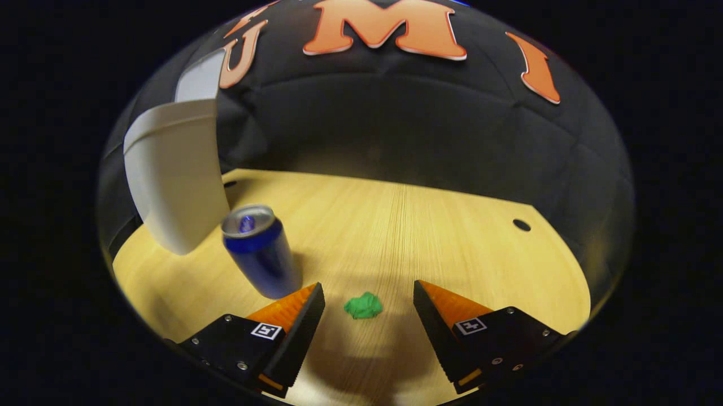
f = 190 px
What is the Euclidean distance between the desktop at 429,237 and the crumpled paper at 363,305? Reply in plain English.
That's roughly 182mm.
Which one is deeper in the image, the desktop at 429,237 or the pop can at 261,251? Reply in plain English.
The desktop is more distant.
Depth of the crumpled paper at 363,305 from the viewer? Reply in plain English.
173mm from the camera.
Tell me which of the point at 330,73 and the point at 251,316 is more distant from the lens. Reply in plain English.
The point at 330,73.
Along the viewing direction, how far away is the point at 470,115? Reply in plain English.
Looks like 319mm.
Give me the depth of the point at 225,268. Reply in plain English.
It's 209mm away.
